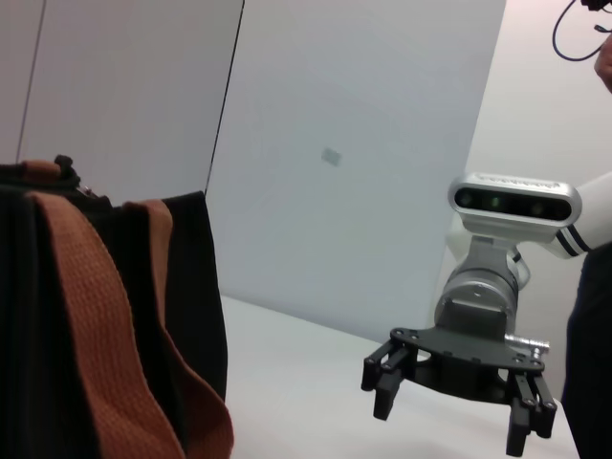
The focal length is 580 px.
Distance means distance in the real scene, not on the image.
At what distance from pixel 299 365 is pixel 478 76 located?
534 mm

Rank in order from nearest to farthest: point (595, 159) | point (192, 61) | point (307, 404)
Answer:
point (307, 404)
point (192, 61)
point (595, 159)

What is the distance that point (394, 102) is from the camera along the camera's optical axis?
3.082 ft

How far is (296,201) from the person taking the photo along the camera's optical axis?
3.207ft

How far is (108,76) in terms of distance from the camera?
2.404 ft

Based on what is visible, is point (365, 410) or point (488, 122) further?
point (488, 122)

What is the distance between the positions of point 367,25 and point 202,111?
29.9cm

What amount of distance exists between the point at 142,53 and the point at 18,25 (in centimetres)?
20.0

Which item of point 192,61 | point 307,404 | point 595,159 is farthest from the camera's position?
point 595,159

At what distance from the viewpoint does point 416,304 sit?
3.113ft

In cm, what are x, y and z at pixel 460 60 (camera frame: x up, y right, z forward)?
(26.9, 25.2, 91.9)

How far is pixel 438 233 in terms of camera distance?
0.940m

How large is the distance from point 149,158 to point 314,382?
406mm

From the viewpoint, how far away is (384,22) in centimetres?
93.4

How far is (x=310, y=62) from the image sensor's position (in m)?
0.960

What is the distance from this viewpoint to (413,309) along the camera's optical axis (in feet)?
3.115

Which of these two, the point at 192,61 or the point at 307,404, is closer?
the point at 307,404

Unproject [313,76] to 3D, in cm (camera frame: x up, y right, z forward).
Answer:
(25.7, 2.2, 96.0)

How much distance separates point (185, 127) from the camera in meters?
0.910

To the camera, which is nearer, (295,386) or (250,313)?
(295,386)

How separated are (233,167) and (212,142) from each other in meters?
0.057

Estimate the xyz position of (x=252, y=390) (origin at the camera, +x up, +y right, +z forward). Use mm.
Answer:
(-162, -48, 595)

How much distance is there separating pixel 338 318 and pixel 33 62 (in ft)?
1.930
